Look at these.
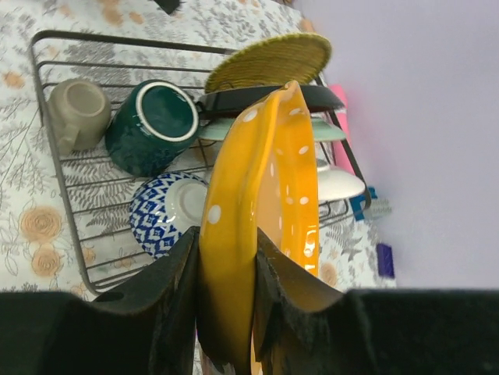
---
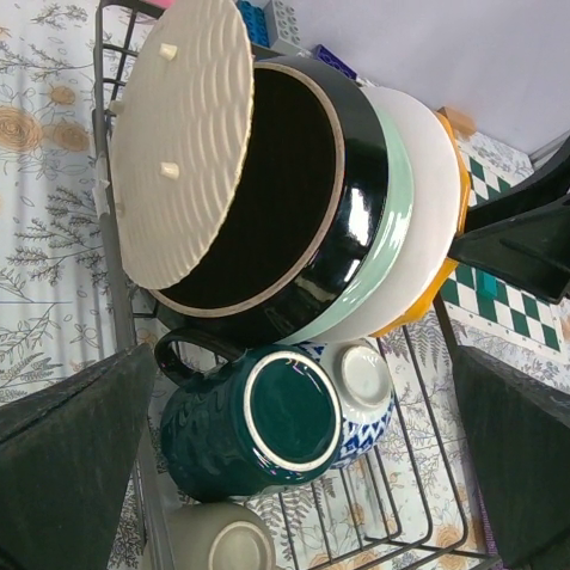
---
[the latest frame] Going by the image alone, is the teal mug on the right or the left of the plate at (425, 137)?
left
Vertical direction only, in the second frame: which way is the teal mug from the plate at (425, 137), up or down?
down
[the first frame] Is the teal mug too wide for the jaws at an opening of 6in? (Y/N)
N
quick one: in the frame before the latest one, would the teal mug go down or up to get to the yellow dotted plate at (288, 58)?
up
